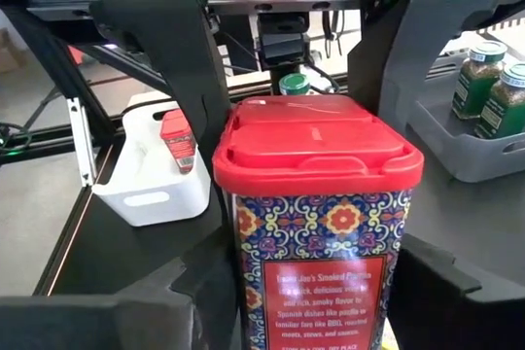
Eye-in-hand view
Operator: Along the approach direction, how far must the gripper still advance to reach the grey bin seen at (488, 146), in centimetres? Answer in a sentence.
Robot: Ignoring sideways offset, the grey bin seen at (488, 146) is ahead of the fingertips along the gripper's axis by 27.1 cm.
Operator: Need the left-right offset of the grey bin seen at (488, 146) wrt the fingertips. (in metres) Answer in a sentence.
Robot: To line the gripper up with the grey bin seen at (488, 146), it needs to move 0.244 m to the right.
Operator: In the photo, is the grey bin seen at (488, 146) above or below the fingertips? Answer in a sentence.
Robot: In the photo, the grey bin seen at (488, 146) is above the fingertips.
